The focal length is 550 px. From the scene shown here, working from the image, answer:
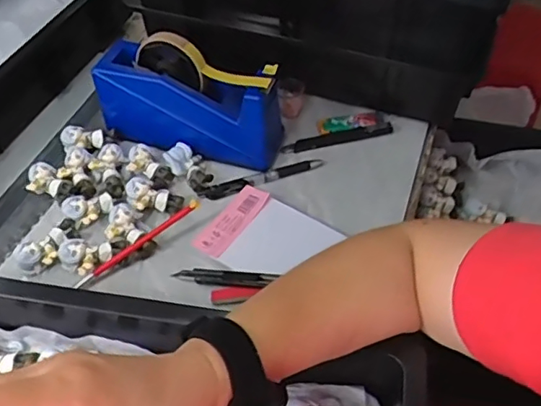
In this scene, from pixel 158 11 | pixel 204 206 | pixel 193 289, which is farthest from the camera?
pixel 158 11

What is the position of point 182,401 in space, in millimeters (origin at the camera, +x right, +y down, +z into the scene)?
(-43, 96, 269)

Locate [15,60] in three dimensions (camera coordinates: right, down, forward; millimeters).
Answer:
(-291, -163, 630)

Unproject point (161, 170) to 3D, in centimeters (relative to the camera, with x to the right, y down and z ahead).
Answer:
(-11.5, -3.5, 58.7)

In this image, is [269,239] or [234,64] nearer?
[269,239]

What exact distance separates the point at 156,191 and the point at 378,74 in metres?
0.256

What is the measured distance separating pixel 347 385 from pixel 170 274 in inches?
8.08

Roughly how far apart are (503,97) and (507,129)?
11.81 inches

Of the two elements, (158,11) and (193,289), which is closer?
(193,289)

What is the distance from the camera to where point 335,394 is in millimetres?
415

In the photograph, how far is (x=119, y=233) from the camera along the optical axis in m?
0.541

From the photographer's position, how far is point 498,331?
0.316m

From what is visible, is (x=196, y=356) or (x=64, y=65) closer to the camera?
(x=196, y=356)

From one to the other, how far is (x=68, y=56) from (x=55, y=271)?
29.2 centimetres

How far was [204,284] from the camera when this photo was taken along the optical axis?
0.516 metres

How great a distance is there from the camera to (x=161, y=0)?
0.638 metres

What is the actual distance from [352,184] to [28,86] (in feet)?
1.286

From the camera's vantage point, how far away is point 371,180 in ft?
1.907

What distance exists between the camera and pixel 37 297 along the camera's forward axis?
0.420m

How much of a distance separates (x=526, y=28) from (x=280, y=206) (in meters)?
0.438

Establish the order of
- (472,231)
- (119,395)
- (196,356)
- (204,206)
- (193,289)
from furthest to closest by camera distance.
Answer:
1. (204,206)
2. (193,289)
3. (472,231)
4. (196,356)
5. (119,395)

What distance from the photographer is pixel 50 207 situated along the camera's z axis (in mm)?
582

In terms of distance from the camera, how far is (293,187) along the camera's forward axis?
0.575 meters
